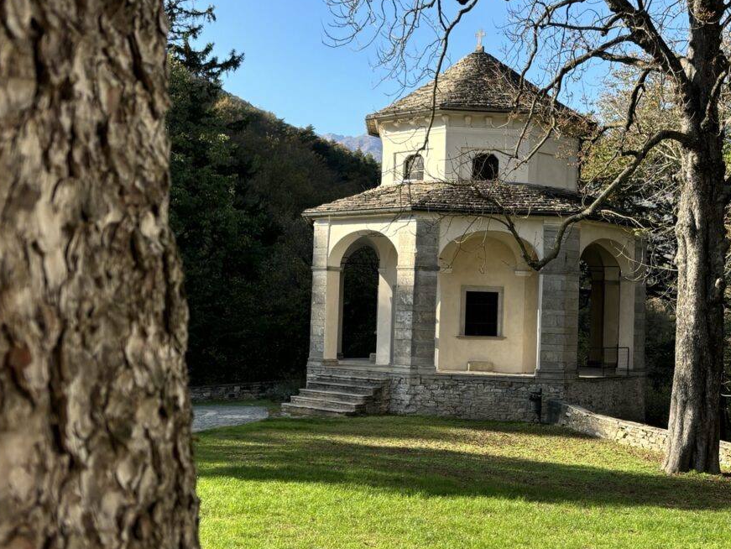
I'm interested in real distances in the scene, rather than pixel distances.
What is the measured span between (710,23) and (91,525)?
468 inches

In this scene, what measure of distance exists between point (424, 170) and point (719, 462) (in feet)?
32.3

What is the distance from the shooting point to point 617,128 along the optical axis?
16.0 m

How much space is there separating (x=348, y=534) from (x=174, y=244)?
6975 millimetres

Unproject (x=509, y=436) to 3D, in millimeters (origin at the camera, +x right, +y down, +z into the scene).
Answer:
(2856, 3197, 17142)

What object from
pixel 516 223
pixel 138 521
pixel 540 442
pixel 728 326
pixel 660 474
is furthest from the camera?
pixel 728 326

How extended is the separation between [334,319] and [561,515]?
13484mm

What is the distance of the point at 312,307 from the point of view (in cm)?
2263

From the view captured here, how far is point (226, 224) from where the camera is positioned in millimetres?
25408

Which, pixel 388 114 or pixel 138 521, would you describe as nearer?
pixel 138 521

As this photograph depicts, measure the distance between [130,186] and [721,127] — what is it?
1320 cm

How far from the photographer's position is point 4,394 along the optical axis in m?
1.11

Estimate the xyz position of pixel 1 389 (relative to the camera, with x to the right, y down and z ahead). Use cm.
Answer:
(-44, 14, 110)

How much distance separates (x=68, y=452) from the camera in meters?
1.16

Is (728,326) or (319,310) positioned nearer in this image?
(319,310)

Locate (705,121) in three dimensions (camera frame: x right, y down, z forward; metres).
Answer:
(4.77, -2.15, 11.86)

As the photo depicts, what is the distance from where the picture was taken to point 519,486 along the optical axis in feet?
35.6

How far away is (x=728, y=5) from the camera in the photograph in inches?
399

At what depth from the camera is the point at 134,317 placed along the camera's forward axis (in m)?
1.27

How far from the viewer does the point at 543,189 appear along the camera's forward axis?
2146 cm

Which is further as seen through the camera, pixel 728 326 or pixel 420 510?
pixel 728 326

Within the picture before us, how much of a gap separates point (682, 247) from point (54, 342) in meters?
13.0

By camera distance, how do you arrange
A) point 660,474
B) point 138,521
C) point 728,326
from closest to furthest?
point 138,521 < point 660,474 < point 728,326
